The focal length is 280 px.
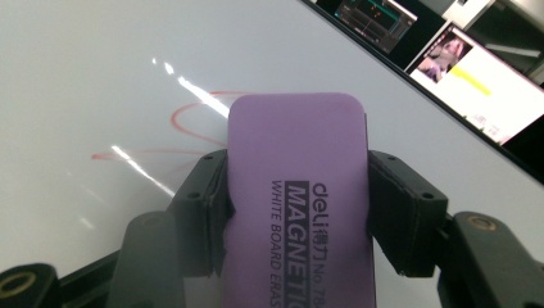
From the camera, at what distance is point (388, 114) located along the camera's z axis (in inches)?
5.19

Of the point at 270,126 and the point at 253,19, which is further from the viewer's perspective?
the point at 253,19

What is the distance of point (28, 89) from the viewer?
0.410 feet

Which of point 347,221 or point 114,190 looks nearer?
point 347,221

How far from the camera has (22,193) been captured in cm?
11.8

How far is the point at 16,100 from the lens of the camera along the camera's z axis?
12.4 cm

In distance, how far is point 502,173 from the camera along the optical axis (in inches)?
5.15

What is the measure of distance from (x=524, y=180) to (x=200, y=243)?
0.151 metres

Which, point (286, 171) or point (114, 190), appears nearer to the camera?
point (286, 171)

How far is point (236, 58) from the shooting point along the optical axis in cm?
13.2

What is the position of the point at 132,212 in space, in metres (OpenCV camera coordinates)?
(-0.059, 0.025, 0.118)

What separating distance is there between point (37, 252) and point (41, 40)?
9.5 cm

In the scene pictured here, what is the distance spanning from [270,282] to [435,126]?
0.345 ft

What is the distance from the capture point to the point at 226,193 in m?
0.086

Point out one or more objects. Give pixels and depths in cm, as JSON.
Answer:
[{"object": "purple whiteboard eraser", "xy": [298, 193], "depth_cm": 8.7}]

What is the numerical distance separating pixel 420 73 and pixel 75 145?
151.6 centimetres

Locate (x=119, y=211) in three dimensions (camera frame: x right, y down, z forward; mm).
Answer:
(-65, 25, 118)

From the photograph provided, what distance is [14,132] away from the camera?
0.399 feet
